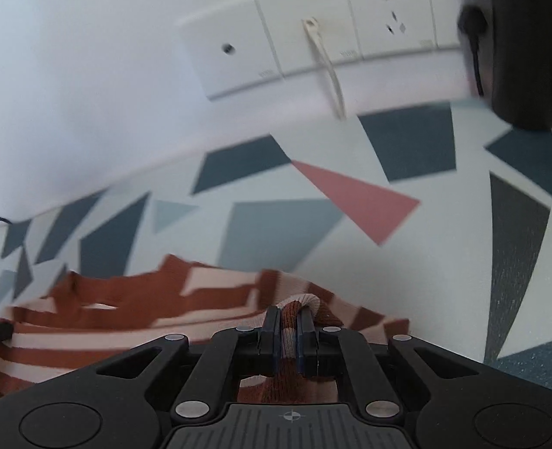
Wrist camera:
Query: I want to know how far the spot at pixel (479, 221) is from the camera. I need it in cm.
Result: It's about 19.9 cm away.
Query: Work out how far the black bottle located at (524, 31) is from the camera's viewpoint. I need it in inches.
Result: I'd estimate 7.2 in.
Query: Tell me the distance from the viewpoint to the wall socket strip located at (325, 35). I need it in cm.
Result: I'd say 28.2 cm.
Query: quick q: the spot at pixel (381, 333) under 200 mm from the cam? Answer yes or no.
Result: yes
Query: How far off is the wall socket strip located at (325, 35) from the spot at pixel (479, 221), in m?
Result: They're about 0.226 m apart.
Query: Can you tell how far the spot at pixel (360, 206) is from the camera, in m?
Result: Depth: 0.244 m.
